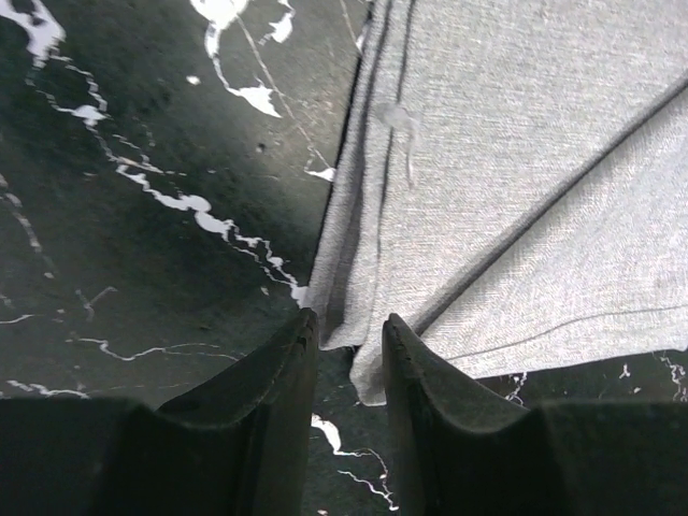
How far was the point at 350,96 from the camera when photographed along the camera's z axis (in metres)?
0.147

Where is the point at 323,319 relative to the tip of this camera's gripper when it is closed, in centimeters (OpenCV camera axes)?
(-0.9, 0.5, 3.0)

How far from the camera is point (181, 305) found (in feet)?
0.519

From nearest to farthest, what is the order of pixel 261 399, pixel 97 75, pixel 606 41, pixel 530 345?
pixel 261 399 → pixel 97 75 → pixel 606 41 → pixel 530 345

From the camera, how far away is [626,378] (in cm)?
31.4

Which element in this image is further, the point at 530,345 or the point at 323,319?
the point at 530,345

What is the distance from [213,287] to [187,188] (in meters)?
0.036

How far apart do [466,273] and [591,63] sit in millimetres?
94

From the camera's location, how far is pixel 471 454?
0.045 m

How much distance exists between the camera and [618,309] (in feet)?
0.787

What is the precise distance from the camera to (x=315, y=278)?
0.172 m

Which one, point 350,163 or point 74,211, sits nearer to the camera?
point 74,211

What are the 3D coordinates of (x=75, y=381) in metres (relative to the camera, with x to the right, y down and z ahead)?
(-0.090, 0.041, 0.156)

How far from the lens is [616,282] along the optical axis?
0.776 ft

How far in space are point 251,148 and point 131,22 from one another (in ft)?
0.145

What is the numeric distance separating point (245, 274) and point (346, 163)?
0.169 ft

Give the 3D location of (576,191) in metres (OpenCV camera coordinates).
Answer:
(0.098, -0.028, 0.193)

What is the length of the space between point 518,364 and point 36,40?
217 millimetres

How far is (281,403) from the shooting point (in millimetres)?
82

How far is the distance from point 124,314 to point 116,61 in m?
0.077

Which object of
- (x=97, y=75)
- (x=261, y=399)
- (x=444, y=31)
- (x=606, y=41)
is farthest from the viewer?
(x=606, y=41)

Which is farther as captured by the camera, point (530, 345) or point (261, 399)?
point (530, 345)

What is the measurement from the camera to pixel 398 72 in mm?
145

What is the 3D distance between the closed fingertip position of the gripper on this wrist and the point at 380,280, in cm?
3.3

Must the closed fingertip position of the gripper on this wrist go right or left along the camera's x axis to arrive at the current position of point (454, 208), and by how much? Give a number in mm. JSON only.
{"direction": "right", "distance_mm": 41}

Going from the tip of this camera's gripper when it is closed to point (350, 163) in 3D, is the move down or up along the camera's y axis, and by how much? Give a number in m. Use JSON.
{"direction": "up", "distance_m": 0.050}

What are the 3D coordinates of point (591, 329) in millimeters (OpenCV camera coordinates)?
(128, 37, 235)
